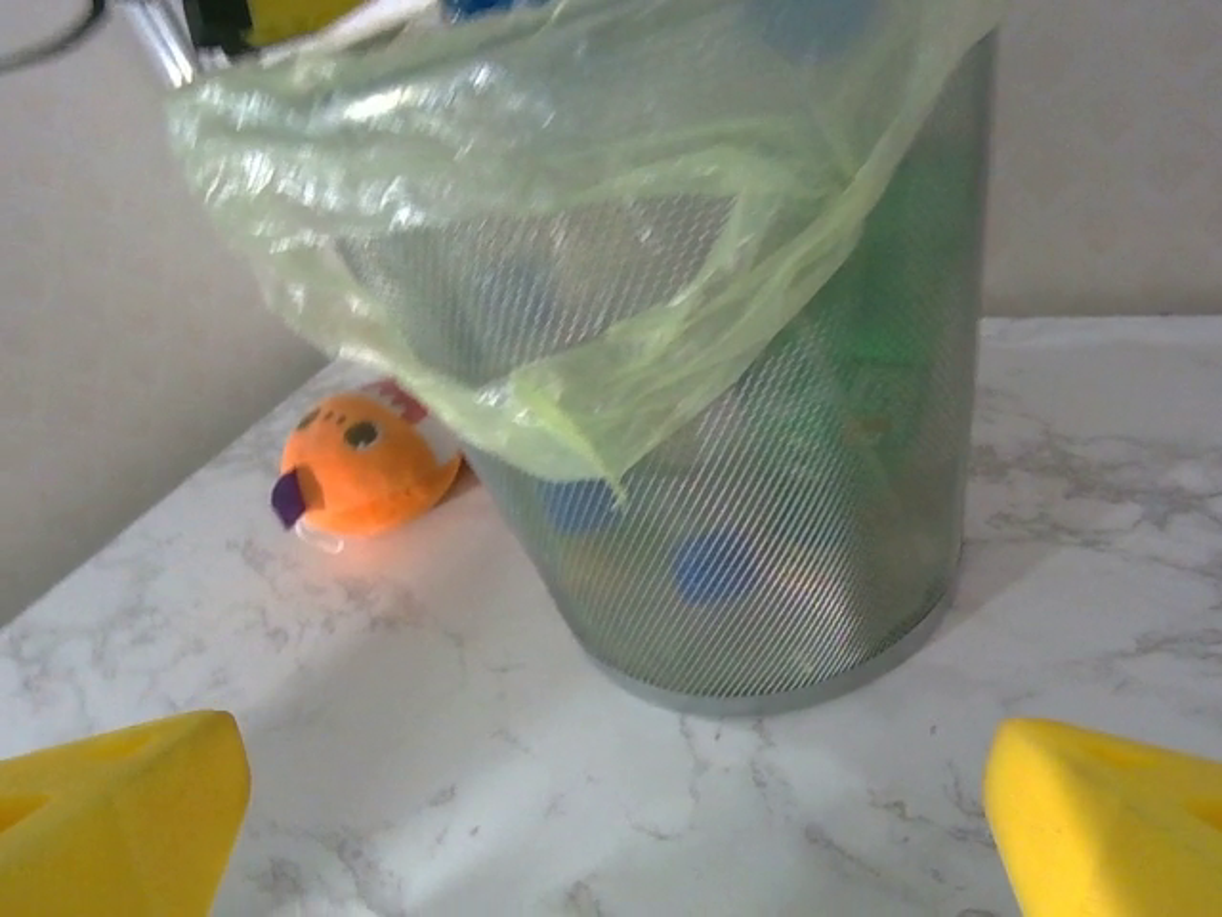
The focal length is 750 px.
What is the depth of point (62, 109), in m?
0.654
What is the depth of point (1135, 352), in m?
0.446
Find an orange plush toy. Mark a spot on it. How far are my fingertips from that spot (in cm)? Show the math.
Where the fingertips would meet: at (615, 754), depth ≈ 9.3 cm
Orange plush toy: at (371, 463), depth ≈ 47.1 cm
Ahead = object depth - fingertip depth = 47.1 - 9.3 = 37.8 cm
Right of the fingertips ≈ -15.1 cm
Down from the fingertips ≈ -3.7 cm
Distance = sqrt(ahead^2 + right^2 + down^2) = sqrt(37.8^2 + (-15.1)^2 + (-3.7)^2) = 40.9 cm
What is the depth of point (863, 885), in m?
0.269
